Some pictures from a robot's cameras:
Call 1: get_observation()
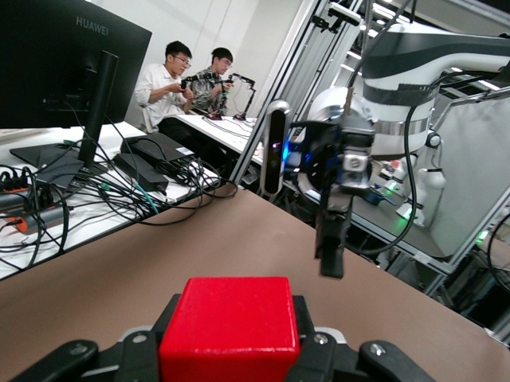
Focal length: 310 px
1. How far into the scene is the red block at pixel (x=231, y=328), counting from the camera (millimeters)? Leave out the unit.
110
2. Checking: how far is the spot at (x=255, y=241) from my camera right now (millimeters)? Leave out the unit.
972
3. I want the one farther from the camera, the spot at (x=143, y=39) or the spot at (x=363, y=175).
spot at (x=143, y=39)
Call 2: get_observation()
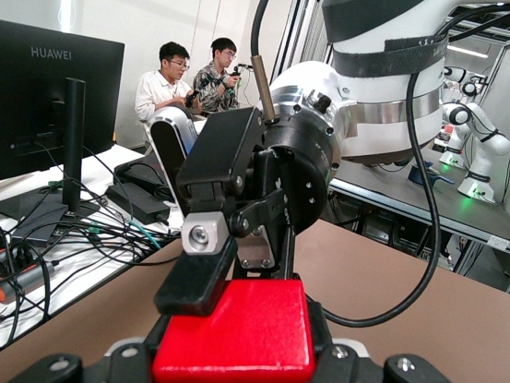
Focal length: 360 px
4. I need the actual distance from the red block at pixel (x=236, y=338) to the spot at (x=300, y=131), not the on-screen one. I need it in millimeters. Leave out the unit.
162
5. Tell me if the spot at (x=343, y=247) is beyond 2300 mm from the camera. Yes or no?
No.
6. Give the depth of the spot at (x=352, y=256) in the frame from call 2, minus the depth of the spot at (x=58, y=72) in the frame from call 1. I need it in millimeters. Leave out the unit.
339
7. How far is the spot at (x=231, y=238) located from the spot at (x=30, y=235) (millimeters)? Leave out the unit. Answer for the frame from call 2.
707
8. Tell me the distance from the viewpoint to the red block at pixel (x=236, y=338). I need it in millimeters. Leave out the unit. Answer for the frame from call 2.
113
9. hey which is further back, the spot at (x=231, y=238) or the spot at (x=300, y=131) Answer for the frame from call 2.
spot at (x=300, y=131)
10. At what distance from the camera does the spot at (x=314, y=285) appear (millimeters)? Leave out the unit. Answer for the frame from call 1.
893
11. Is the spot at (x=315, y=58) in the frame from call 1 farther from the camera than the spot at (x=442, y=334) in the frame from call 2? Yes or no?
Yes.
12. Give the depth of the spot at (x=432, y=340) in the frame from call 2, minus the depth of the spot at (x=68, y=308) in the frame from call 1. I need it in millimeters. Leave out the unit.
297
